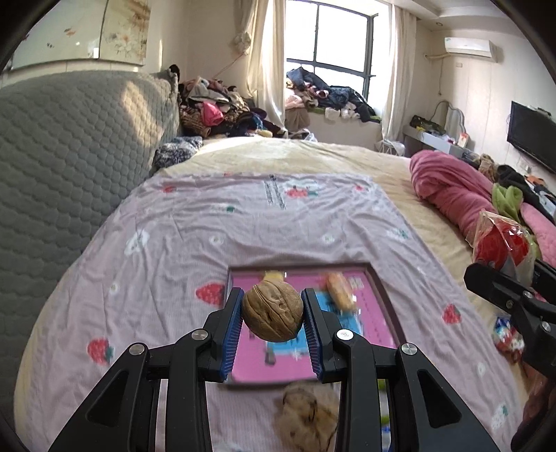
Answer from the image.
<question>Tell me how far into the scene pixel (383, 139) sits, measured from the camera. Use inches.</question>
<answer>About 94.0 inches from the camera.</answer>
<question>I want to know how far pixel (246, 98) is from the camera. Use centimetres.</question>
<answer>Depth: 201.5 centimetres.</answer>
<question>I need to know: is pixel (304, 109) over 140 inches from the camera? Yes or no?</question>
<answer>No.</answer>
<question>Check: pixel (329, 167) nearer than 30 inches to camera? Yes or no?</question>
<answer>No.</answer>
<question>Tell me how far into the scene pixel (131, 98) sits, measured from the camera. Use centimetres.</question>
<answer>Around 70.4 centimetres.</answer>
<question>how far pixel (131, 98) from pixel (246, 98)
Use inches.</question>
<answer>Close to 63.7 inches.</answer>
